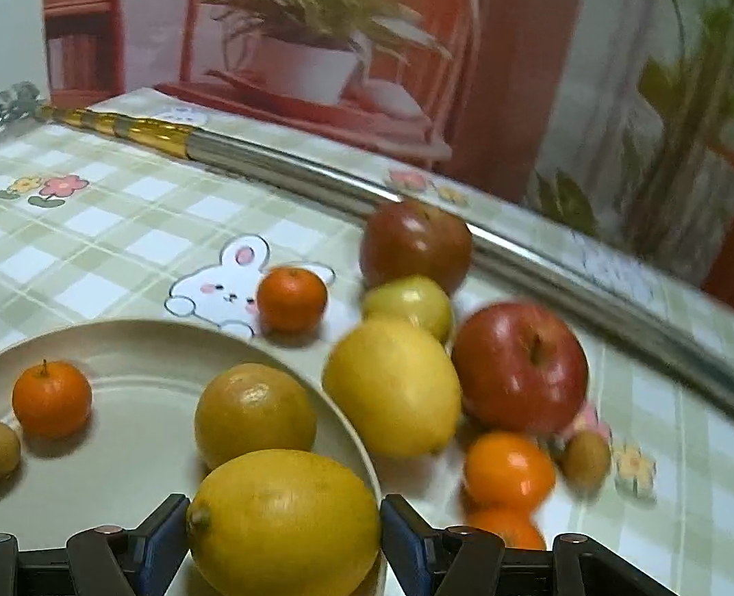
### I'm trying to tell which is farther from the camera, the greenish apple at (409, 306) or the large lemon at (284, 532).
The greenish apple

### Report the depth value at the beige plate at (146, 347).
22.1 centimeters

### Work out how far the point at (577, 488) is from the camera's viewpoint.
22.8 centimeters

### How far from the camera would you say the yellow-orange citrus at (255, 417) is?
17.2 centimeters

